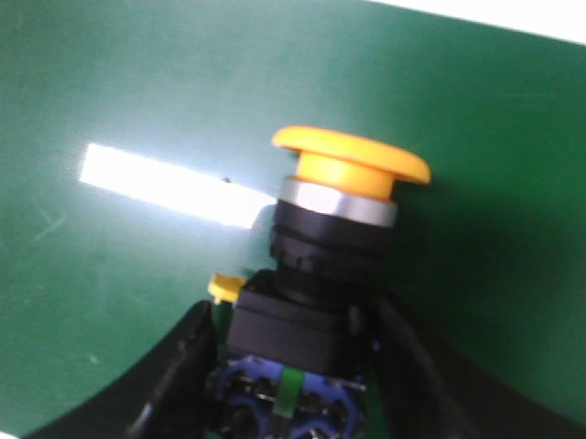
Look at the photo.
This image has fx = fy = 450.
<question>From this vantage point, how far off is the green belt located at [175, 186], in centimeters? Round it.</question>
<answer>13 centimeters</answer>
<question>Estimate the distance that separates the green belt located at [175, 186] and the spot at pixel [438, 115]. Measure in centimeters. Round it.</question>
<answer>8 centimeters</answer>
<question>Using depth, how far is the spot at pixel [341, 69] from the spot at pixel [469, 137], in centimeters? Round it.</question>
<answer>4 centimeters</answer>
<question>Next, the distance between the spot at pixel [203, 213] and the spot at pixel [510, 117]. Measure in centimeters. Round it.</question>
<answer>9 centimeters</answer>
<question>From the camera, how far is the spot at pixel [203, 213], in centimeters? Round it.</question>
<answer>13 centimeters</answer>
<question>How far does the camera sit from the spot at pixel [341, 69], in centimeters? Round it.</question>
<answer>12 centimeters</answer>
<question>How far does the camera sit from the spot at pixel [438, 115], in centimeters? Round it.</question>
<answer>12 centimeters</answer>
